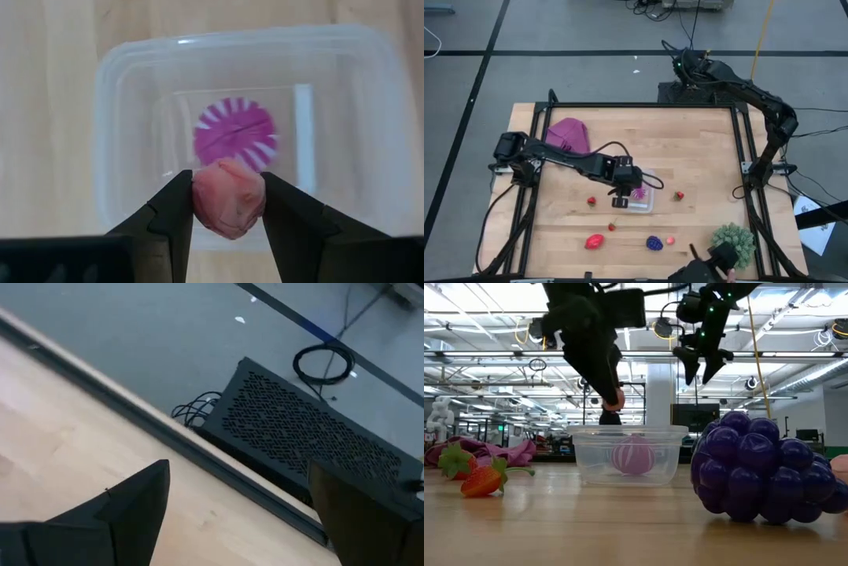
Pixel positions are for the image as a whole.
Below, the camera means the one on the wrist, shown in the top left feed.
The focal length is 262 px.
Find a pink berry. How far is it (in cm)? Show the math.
Pixel: (228, 197)
Edge pixels: (229, 157), (229, 239)
Apparent size = 239 - 157 = 82 px
Physical size ~ 2.9 cm
Distance from the camera = focal length * physical size / apparent size = 262 * 2.9 / 82 = 9.3 cm
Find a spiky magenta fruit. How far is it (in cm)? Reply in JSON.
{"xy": [235, 133], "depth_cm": 15.0}
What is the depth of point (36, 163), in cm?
22.0
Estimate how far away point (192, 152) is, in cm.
20.1
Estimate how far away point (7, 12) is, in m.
0.234
